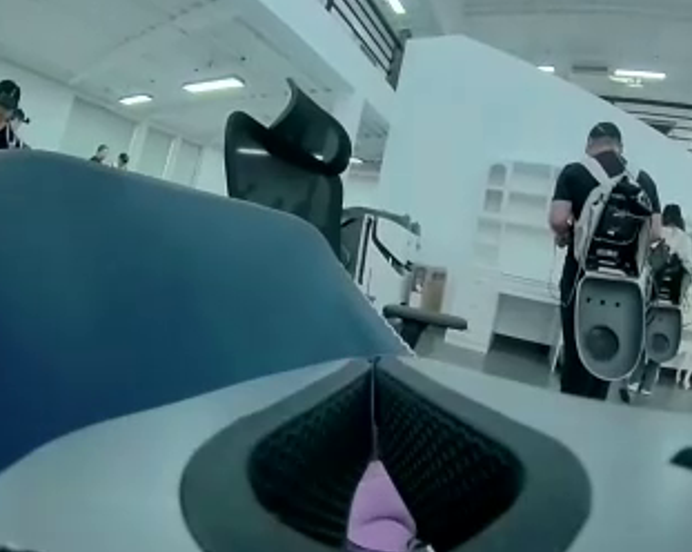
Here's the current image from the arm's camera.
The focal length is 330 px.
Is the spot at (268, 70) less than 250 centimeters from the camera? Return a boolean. False
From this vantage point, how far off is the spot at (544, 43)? About 532 centimeters
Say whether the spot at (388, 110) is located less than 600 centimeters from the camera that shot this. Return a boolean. True
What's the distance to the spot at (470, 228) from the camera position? About 326 centimeters
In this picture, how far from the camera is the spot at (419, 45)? About 359 centimeters
